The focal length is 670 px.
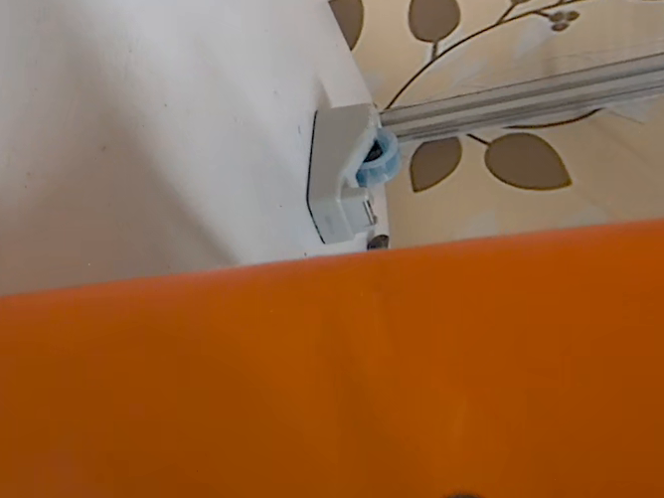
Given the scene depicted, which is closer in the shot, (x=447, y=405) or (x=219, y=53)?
(x=447, y=405)

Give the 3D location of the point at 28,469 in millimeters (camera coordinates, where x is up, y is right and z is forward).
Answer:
(-50, -71, 152)

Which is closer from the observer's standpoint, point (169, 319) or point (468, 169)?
point (169, 319)

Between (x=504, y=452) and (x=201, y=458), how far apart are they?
0.182 feet

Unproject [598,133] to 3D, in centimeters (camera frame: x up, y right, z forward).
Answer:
(13.6, 29.5, 92.7)

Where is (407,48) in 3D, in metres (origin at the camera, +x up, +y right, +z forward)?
(0.232, 0.083, 0.863)

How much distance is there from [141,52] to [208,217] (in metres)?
0.094

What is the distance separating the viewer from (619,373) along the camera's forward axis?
0.133 metres

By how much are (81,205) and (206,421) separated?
0.131 m

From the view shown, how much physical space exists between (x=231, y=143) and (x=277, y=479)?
0.961 feet

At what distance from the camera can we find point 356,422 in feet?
0.457

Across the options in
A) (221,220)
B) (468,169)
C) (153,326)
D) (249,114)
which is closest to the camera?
(153,326)

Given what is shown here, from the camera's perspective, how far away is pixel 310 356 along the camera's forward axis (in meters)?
0.144

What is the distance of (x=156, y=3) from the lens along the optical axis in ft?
1.089

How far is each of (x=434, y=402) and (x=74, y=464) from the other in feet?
0.257

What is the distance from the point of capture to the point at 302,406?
142mm

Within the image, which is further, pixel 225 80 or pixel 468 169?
pixel 468 169

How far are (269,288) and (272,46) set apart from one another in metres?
0.406

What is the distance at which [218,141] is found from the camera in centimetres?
39.2

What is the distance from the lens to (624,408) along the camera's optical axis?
5.20 inches

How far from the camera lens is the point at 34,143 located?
0.221m

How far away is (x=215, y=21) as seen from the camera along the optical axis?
1.352 ft

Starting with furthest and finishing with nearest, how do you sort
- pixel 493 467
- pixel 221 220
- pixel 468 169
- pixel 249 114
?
pixel 468 169
pixel 249 114
pixel 221 220
pixel 493 467
